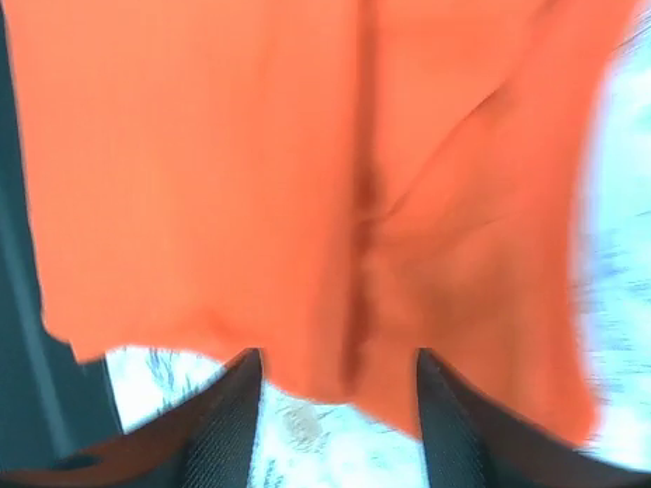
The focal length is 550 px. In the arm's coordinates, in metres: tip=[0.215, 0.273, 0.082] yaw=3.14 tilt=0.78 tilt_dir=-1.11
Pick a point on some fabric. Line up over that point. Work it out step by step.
Fabric: at (300, 153)
Where the gripper would land: (411, 309)
Gap right in the image ≈ -0.034 m
Gap up in the image ≈ 0.057 m
Image right, in the arm's axes = (cos(yaw), sin(yaw)) = (cos(3.14), sin(3.14)) = (-1.000, 0.002)
Image up, in the arm's axes = (-sin(yaw), cos(yaw)) = (-0.002, -1.000)
Move = gap right × image right + gap up × image up = -0.034 × (-1.000, 0.002) + 0.057 × (-0.002, -1.000) = (0.034, -0.057) m
Target = tip + move = (0.215, 0.273) + (0.034, -0.057) = (0.249, 0.216) m
Distance to move = √(0.034² + (-0.057)²) = 0.066 m
Lined up before the move (within 0.02 m)? 0.066 ≥ 0.02, so no
